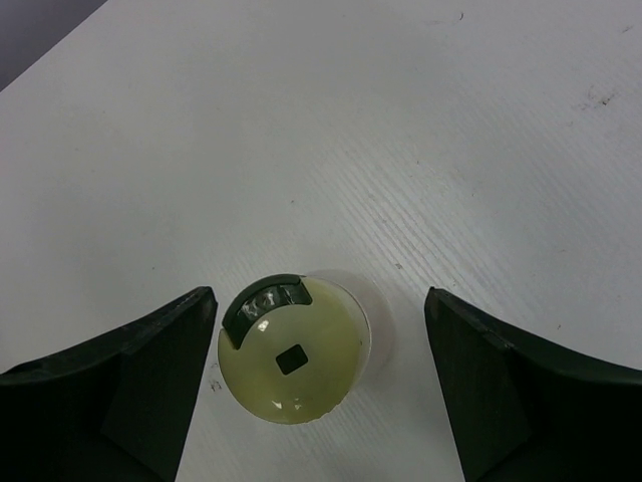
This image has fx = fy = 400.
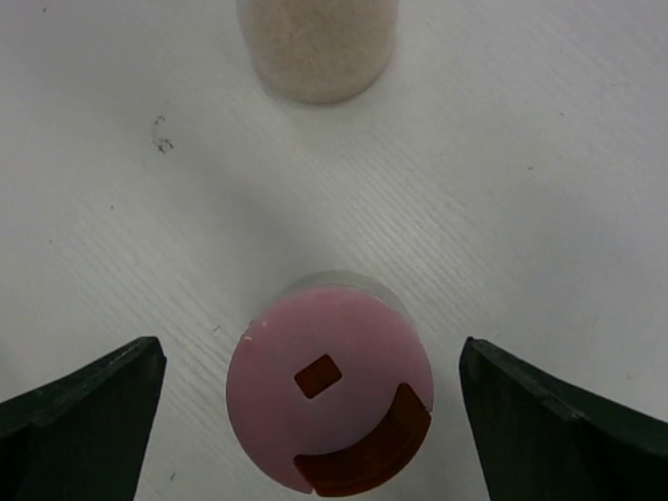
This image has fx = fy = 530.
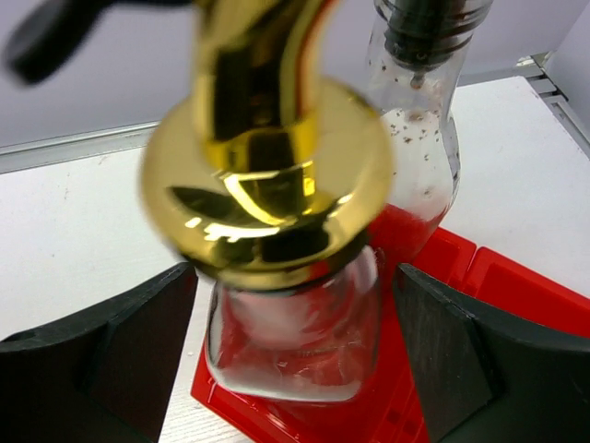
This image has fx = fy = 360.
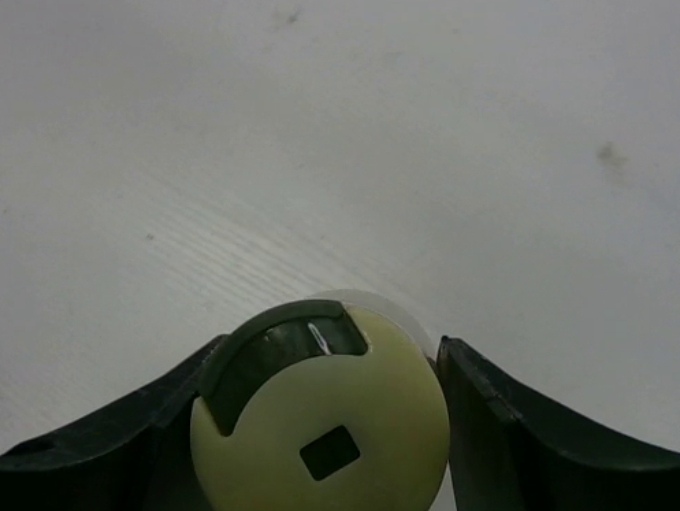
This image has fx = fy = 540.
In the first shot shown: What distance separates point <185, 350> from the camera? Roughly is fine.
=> ~12 centimetres
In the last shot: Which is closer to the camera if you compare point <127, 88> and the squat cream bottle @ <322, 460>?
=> The squat cream bottle @ <322, 460>
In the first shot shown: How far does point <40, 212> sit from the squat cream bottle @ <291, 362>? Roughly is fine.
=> ~25 centimetres
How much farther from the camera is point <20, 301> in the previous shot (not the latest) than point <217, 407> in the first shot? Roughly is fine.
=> 8 centimetres
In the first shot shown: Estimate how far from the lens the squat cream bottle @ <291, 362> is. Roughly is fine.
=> ~12 centimetres
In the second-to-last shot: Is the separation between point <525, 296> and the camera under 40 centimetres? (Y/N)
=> Y
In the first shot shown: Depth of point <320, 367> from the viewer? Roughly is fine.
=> ~12 centimetres
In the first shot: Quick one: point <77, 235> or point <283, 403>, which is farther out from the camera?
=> Point <77, 235>
